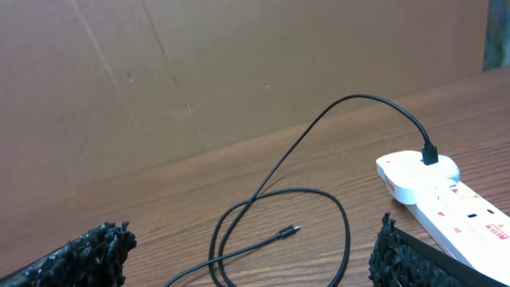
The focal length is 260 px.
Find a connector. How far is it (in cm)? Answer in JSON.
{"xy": [429, 151], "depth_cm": 27.6}
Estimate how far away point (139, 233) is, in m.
0.441
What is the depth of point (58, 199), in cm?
69.0
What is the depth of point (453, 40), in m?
0.557
